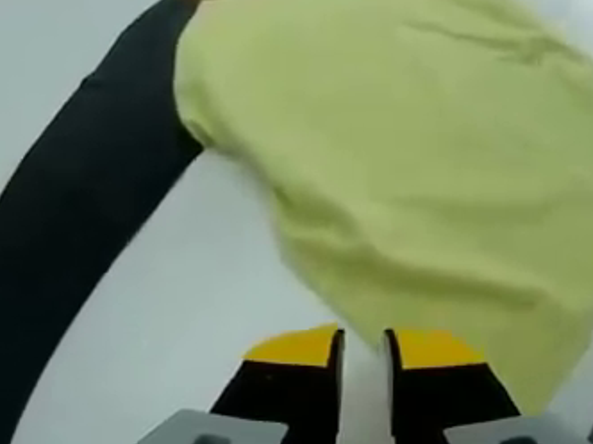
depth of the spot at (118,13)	0.321 m
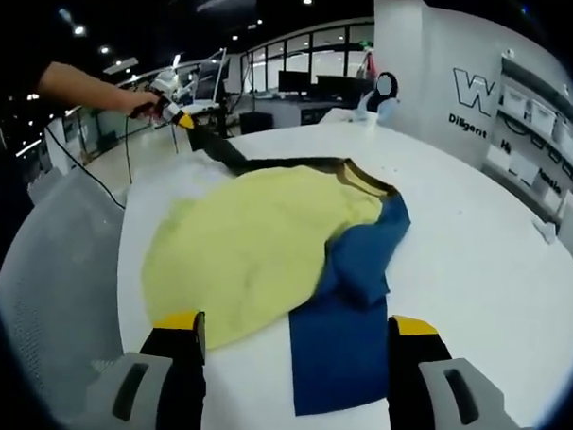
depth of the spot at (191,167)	0.475 m
